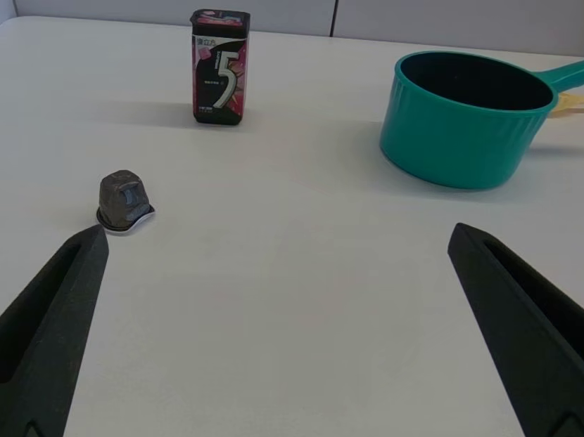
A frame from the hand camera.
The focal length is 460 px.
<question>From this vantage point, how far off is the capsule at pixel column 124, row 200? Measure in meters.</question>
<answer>0.270 meters</answer>
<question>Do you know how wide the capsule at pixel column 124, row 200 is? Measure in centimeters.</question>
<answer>3.3 centimeters</answer>
